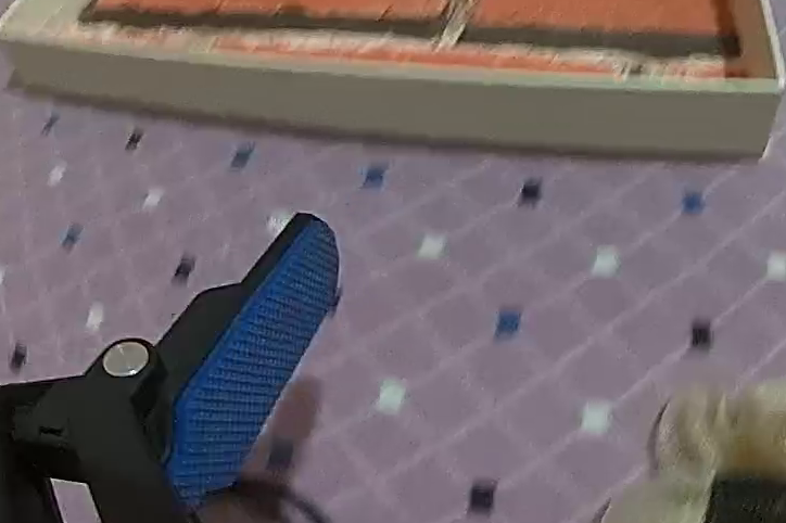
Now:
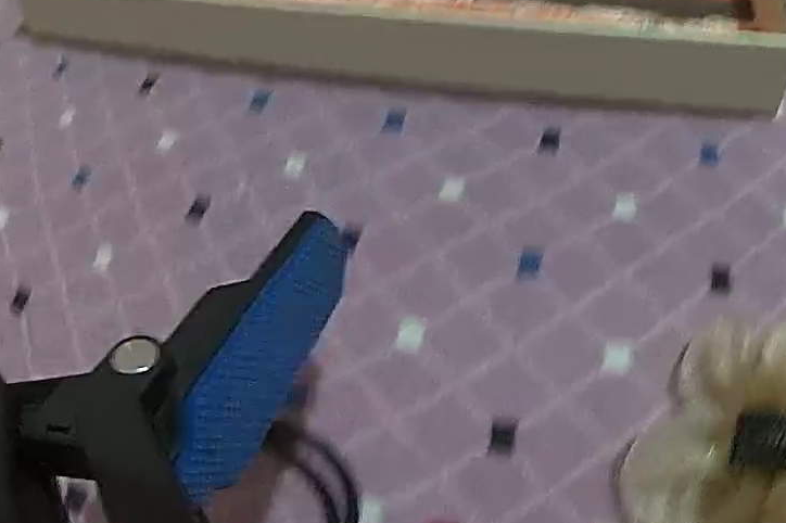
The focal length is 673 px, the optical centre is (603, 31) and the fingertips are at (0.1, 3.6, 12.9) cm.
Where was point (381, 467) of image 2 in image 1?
out of view
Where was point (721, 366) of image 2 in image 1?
[698, 426]
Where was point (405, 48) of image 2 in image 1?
[384, 101]
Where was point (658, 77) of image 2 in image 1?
[640, 125]
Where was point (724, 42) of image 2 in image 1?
[706, 90]
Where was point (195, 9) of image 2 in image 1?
[178, 62]
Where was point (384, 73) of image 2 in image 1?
[365, 126]
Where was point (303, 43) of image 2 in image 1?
[284, 97]
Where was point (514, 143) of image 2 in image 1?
[493, 197]
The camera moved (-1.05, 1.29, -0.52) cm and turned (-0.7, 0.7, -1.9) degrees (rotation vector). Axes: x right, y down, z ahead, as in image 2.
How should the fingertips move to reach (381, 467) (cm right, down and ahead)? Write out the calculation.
In image 1: out of view, so can't triangulate
Depth ~ 12.7 cm
Right of the camera ~ -5.2 cm
Down from the camera ~ 10.2 cm
Offset = (right, down, depth) - fingertips = (-5.2, 10.2, 12.7) - (0.1, 3.6, 12.9) = (-5.3, 6.6, -0.2) cm
Would closing now pinch that exact spot? no
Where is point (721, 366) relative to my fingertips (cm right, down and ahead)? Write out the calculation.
In image 1: (698, 426)
Lens distortion: too large to triangulate
Depth ~ 14.2 cm
Right of the camera ~ 2.8 cm
Down from the camera ~ 7.9 cm
Offset = (right, down, depth) - fingertips = (2.8, 7.9, 14.2) - (0.1, 3.6, 12.9) = (2.7, 4.3, 1.3) cm
Would closing now pinch that exact spot? no
